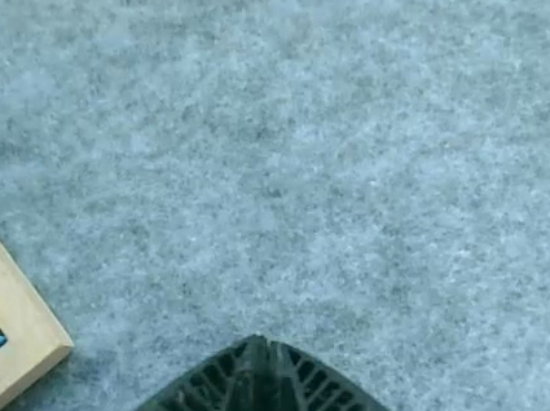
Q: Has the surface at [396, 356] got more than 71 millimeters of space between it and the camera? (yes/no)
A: Yes
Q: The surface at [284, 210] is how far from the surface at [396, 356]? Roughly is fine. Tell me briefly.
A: About 47 millimeters, straight-line.
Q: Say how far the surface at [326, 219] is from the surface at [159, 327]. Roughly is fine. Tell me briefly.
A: Best guess: 51 millimeters.
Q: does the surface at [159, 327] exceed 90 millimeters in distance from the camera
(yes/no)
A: Yes
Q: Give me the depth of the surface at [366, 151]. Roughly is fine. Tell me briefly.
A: About 156 millimeters from the camera.
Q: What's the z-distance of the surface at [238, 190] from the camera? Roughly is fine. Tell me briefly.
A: Close to 157 millimeters.
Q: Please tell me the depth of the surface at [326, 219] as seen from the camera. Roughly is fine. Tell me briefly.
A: 151 millimeters, roughly.
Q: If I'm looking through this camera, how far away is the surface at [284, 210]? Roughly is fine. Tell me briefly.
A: Estimated at 154 millimeters.
